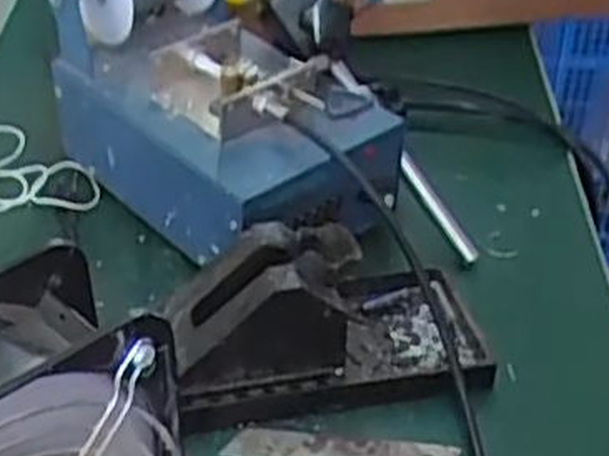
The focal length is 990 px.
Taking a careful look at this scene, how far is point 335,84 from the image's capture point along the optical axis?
22.33 inches

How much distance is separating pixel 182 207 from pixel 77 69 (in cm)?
11.5

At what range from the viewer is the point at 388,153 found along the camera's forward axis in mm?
549

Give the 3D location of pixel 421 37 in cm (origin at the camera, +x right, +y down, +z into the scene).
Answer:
(9.0, -14.7, 80.1)

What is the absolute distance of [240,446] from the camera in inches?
17.51

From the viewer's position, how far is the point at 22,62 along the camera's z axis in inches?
25.43

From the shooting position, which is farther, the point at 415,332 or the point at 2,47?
the point at 2,47

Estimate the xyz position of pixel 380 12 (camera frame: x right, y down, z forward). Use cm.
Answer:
(5.3, -15.4, 73.6)

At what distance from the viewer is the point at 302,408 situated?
0.456 metres

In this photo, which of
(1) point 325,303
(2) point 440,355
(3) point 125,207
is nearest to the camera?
(1) point 325,303

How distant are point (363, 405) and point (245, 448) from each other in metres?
0.059

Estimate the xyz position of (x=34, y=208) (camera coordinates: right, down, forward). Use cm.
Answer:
(-16.2, -1.2, 58.1)

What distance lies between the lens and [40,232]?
0.570 m

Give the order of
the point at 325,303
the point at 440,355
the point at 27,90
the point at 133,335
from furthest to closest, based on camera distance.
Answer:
the point at 27,90 > the point at 440,355 > the point at 325,303 > the point at 133,335

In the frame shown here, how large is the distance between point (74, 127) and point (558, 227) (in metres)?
0.292

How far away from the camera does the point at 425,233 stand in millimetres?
582

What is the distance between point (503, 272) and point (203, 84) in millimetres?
200

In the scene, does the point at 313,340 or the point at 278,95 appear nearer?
the point at 313,340

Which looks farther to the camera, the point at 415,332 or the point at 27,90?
the point at 27,90

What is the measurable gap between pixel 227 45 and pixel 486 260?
19.6 centimetres

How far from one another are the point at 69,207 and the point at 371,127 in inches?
7.26

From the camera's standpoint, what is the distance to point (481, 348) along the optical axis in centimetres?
48.6

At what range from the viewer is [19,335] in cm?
30.5
